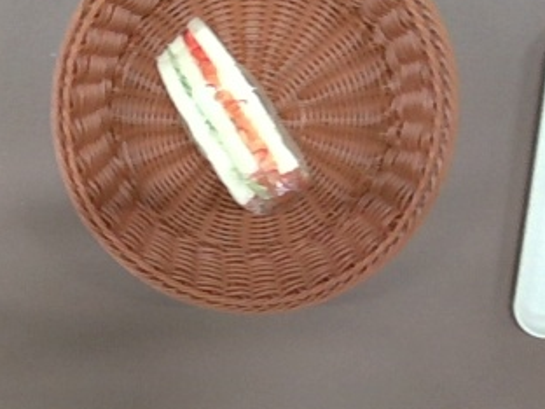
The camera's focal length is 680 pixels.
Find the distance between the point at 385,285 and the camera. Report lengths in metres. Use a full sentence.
Seen from the camera, the point at 385,285 lies at a depth of 0.599 m.
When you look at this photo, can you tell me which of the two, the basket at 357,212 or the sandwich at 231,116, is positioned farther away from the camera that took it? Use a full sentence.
Comparing the sandwich at 231,116 and the basket at 357,212, the more distant object is the basket.
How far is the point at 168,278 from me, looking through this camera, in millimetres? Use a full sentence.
The point at 168,278 lies at roughly 530 mm from the camera.
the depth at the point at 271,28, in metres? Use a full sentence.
The point at 271,28 has a depth from the camera of 0.532 m.
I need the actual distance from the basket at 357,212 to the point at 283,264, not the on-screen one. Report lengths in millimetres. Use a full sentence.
Between the basket at 357,212 and the point at 283,264, the distance is 73 mm.
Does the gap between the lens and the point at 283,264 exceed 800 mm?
No.
